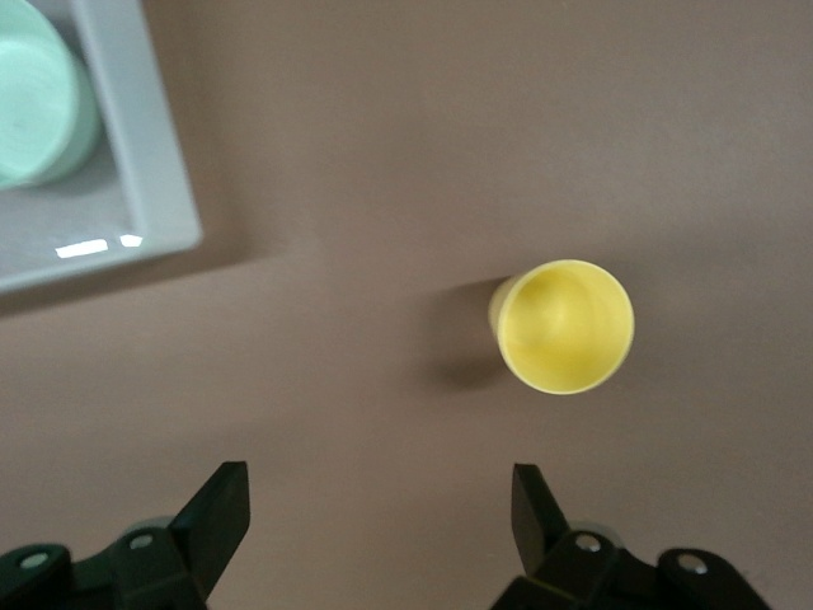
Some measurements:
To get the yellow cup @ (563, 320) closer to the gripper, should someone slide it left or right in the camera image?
left

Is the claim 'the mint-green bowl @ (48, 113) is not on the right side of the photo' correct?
yes

